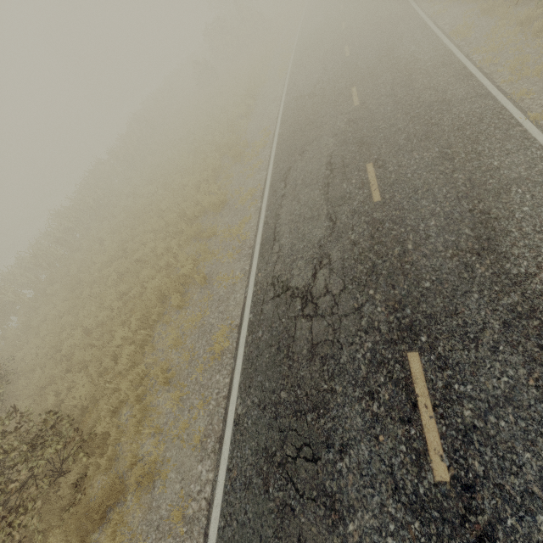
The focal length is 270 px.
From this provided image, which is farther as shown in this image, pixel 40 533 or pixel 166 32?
pixel 166 32

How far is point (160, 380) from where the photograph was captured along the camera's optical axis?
6.86 meters

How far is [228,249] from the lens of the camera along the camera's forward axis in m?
9.37

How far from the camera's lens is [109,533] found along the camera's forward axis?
5.34 m

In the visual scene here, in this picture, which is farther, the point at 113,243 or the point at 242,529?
the point at 113,243

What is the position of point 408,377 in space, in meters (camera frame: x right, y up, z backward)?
(2.27, -1.76, -4.50)

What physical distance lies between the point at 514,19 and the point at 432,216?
10.00m

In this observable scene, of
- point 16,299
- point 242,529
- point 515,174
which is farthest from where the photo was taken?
point 16,299

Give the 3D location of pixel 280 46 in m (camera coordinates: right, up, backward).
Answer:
(0.76, 19.13, -23.06)

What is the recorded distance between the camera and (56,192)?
32281 mm

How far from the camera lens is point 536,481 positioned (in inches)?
129

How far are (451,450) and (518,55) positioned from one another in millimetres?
11616

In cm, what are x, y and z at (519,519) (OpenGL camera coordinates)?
(290, -290, -318)

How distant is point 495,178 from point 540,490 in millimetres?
5732

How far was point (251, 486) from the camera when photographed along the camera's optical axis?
467 centimetres

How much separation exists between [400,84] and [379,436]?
11.7m

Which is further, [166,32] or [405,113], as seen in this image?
[166,32]

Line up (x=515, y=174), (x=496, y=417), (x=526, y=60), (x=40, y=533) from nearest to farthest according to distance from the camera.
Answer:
(x=496, y=417)
(x=515, y=174)
(x=40, y=533)
(x=526, y=60)

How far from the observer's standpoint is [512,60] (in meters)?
8.44

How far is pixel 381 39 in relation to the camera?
1345cm
